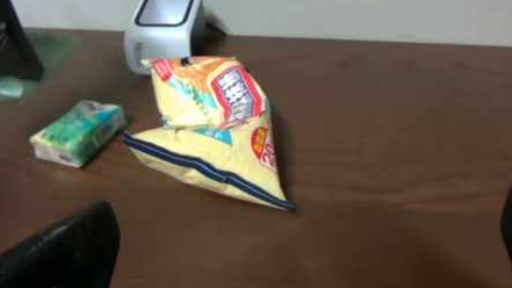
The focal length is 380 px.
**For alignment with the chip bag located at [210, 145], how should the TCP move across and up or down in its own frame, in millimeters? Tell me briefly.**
Go 69 millimetres to the left and 81 millimetres down.

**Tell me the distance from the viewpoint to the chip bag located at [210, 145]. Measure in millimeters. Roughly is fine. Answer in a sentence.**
Relative to the camera, the chip bag located at [210, 145] sits at a depth of 279 millimetres.

